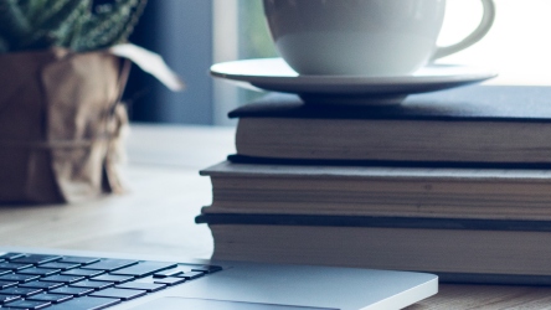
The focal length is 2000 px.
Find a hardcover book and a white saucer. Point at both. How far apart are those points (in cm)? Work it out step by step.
Hardcover book: at (477, 191), depth ≈ 90.9 cm
White saucer: at (348, 84), depth ≈ 96.5 cm
Difference across the image ≈ 7.4 cm
Depth difference = 96.5 - 90.9 = 5.6 cm
Straight-line distance = sqrt(difference across the image^2 + depth difference^2) = sqrt(7.4^2 + 5.6^2) = 9.3 cm
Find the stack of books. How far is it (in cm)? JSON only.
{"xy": [478, 184], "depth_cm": 90.6}
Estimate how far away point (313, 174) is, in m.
0.933
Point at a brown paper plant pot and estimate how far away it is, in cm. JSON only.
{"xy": [39, 123], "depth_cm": 126.9}
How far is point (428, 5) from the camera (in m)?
1.002
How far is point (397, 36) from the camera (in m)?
0.993
